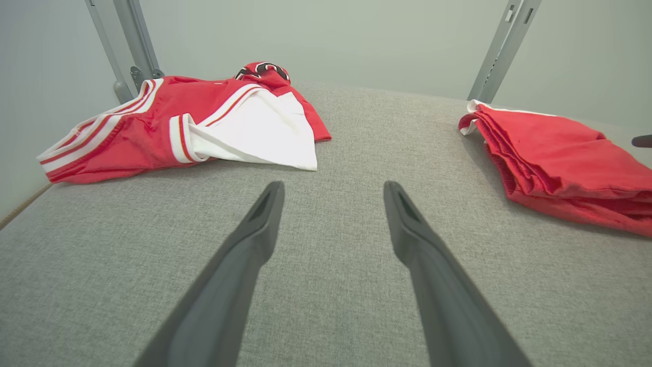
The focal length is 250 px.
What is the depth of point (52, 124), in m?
0.496
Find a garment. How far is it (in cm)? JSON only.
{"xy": [263, 131], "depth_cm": 25.8}
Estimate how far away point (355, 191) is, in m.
0.228
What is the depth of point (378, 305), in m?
0.163
